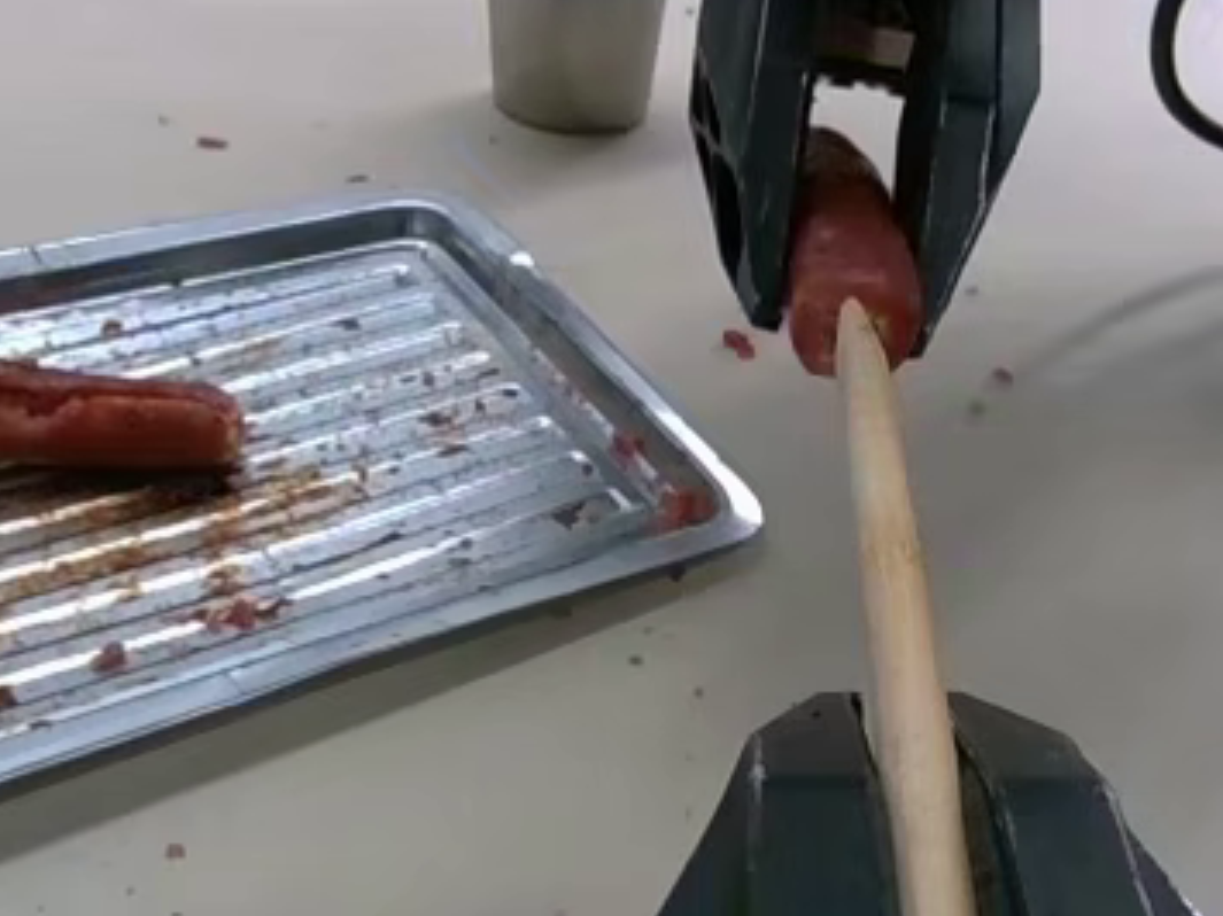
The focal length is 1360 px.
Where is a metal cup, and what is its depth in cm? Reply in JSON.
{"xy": [570, 32], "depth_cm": 38.1}
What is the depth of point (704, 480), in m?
0.271
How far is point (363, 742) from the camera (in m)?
0.214
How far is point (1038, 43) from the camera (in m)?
0.188
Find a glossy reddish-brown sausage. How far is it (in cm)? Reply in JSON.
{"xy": [845, 253], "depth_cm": 16.2}
